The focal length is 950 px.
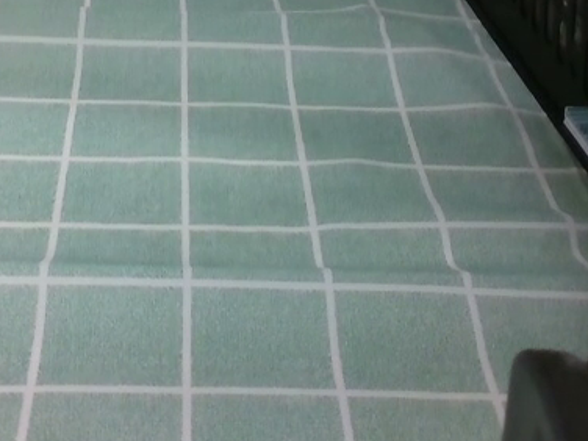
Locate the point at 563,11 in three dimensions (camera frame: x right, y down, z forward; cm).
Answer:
(11.6, -9.1, 42.0)

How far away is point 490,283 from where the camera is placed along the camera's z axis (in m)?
0.346

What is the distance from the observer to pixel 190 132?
15.86 inches

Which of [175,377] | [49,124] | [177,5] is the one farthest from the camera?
[177,5]

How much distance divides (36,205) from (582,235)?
0.208 metres

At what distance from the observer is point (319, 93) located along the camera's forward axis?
432 mm

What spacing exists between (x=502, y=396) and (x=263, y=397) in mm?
76

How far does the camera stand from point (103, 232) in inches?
13.84

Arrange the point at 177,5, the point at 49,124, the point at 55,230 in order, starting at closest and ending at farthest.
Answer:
the point at 55,230 → the point at 49,124 → the point at 177,5

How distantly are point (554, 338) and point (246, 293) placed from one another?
0.104 metres

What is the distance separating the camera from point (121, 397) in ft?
0.973

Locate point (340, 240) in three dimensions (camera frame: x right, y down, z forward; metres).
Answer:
(0.017, 0.007, 0.360)

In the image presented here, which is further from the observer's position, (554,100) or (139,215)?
(554,100)

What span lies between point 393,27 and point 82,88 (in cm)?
16.0

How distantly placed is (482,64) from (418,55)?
1.21 inches

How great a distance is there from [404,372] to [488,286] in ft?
0.168

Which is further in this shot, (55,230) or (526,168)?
(526,168)

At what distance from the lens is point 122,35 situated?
45.3 centimetres

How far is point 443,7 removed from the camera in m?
0.506

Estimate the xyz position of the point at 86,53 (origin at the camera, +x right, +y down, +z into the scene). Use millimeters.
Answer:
(-97, -78, 438)

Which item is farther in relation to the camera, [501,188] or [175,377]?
[501,188]

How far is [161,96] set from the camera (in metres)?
0.421

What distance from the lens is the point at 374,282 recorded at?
0.343 meters
